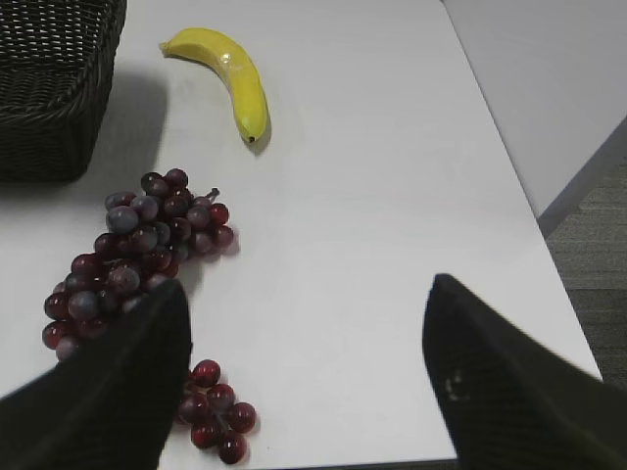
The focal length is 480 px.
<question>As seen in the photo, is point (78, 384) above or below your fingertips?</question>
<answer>Below.</answer>
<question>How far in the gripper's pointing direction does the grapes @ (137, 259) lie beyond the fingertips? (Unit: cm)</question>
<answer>18.5 cm.</answer>
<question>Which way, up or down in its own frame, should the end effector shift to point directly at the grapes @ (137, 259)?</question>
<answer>Down.</answer>
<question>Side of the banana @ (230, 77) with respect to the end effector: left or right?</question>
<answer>Left.</answer>
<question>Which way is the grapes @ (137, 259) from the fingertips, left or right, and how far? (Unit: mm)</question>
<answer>Left 113 mm.</answer>
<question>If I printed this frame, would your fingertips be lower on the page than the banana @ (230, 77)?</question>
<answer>Yes.</answer>
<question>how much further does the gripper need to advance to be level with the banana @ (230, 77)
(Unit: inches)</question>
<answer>15.7 in.</answer>
